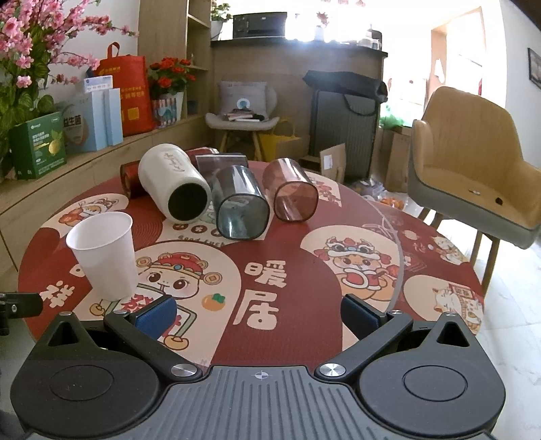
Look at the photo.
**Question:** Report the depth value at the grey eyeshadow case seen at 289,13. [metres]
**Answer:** Not in this picture

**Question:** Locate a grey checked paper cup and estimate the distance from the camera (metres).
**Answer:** Grey checked paper cup not found

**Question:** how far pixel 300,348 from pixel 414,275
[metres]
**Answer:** 0.262 metres

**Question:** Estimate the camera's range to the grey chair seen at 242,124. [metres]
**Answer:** 1.354 metres

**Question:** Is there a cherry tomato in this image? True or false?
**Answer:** False

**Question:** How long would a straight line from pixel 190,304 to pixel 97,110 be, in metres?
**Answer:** 0.889 metres

